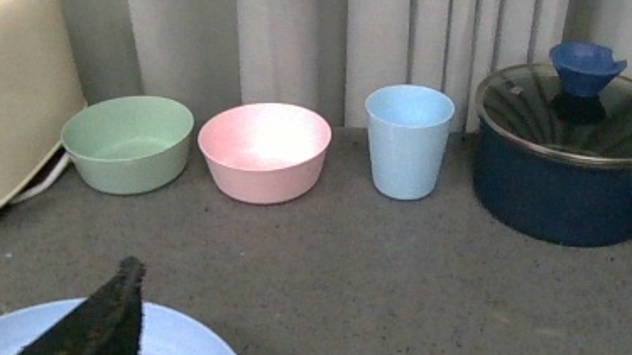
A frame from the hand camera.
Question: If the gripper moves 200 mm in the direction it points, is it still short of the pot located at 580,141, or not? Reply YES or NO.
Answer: YES

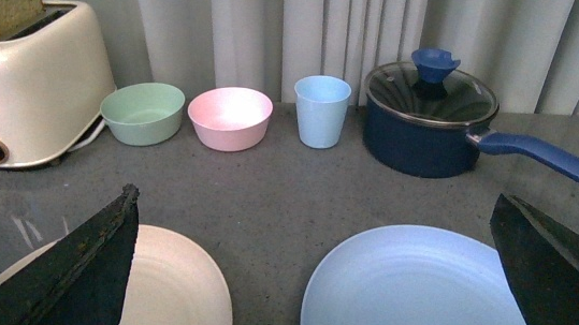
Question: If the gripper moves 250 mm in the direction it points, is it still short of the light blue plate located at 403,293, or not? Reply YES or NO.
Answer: NO

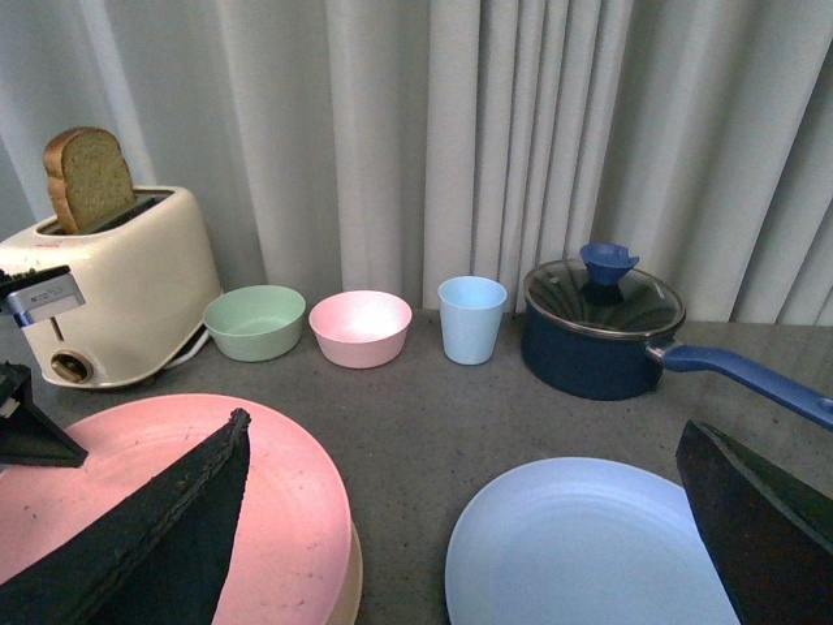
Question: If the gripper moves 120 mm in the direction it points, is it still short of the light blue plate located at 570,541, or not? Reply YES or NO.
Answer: YES

